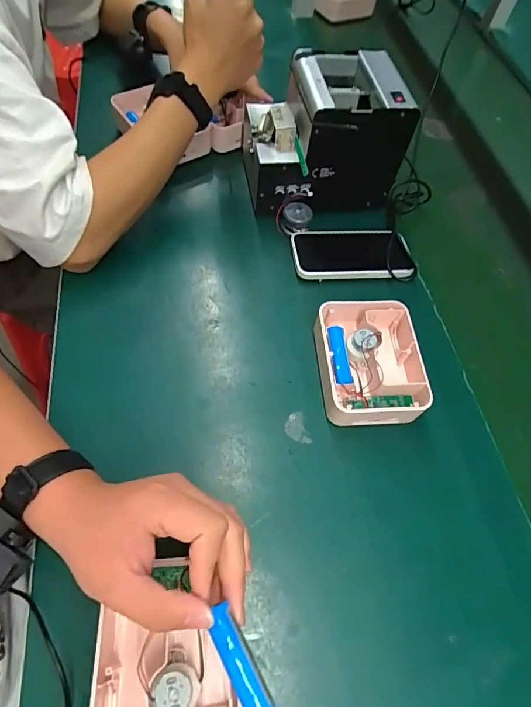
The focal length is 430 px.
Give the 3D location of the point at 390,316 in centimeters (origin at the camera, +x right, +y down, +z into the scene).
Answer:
(13.6, -4.0, 46.6)

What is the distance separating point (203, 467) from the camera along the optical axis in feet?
1.321

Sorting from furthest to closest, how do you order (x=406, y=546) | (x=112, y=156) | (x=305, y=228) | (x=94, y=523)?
(x=305, y=228), (x=112, y=156), (x=406, y=546), (x=94, y=523)

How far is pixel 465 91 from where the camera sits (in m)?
1.058

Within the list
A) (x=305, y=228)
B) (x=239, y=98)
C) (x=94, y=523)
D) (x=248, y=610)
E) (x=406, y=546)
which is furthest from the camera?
(x=239, y=98)

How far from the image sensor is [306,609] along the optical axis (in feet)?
1.175

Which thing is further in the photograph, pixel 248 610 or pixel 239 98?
pixel 239 98

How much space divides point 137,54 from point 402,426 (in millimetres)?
667

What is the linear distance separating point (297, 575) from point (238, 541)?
11.5 cm

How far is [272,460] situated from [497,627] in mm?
231

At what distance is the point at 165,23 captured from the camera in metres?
0.626

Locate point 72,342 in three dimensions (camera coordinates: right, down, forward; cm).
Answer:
(-21.8, -1.2, 48.5)

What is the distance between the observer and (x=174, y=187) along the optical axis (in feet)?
1.960

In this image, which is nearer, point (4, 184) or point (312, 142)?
point (4, 184)

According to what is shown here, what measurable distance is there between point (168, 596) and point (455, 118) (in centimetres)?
121.4

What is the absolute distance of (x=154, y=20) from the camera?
63.4 centimetres

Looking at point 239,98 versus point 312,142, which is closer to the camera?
point 312,142

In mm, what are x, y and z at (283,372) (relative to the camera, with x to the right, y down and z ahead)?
(19, 20, 461)

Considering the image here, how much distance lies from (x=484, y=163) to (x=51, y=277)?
0.693 metres

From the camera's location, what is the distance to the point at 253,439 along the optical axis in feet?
1.378

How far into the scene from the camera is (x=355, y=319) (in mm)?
485

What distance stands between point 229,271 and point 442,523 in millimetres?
363

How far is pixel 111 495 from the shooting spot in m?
0.307
